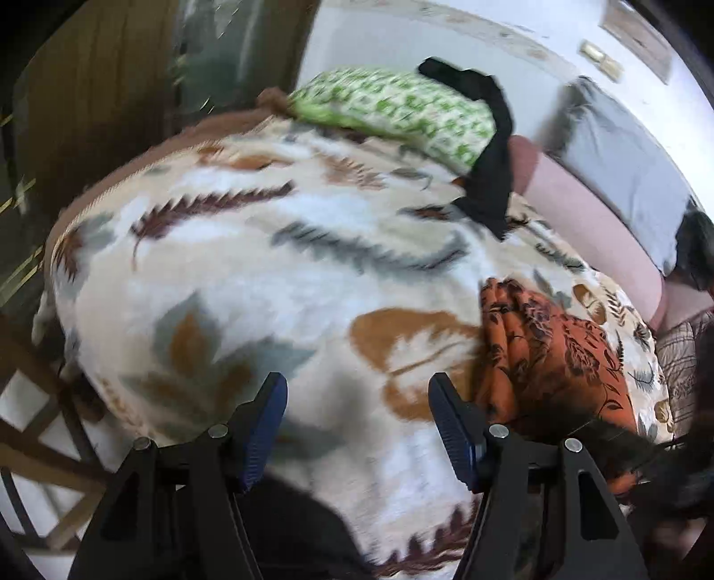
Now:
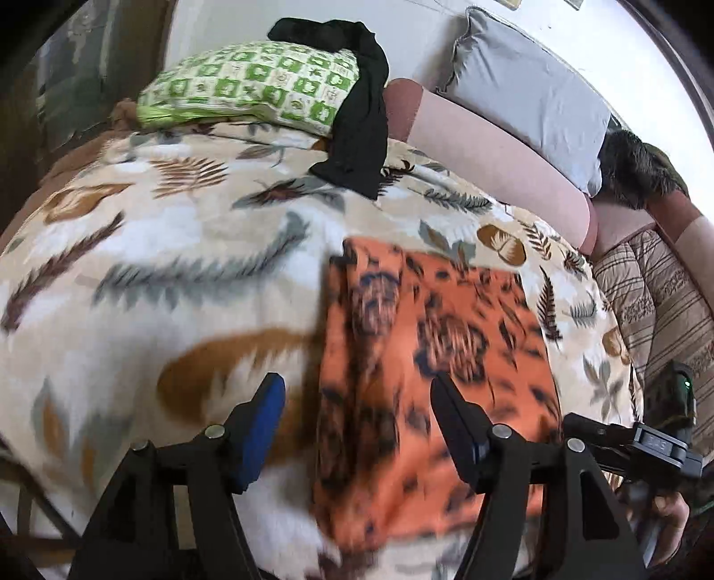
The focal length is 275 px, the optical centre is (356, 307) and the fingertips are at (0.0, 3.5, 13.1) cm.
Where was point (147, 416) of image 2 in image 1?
[333, 354]
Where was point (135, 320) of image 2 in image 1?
[323, 271]
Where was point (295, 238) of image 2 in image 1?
[458, 252]
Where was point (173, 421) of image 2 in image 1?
[361, 363]
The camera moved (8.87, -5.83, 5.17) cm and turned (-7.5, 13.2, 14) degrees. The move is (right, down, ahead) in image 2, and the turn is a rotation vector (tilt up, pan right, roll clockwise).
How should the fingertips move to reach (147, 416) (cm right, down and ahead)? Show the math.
Match in image 1: (333, 354)
Lens distortion: too large to triangulate
Estimated depth ≈ 13.7 cm
Right of the camera ≈ -14.3 cm
Down from the camera ≈ 7.6 cm
Offset = (right, down, depth) - fingertips = (-14.3, 7.6, 13.7) - (0.0, 3.5, 13.1) = (-14.3, 4.1, 0.6) cm
Between the fingers? no
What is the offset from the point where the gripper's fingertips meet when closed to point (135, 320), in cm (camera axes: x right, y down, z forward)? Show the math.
Match in image 1: (323, 271)
Lens distortion: too large to triangulate
Estimated depth ≈ 17.3 cm
Right of the camera ≈ -18.2 cm
Down from the camera ≈ 1.1 cm
Offset = (right, down, depth) - fingertips = (-18.2, 1.1, 17.3) - (0.0, 3.5, 13.1) = (-18.2, -2.4, 4.2) cm
Between the fingers? no
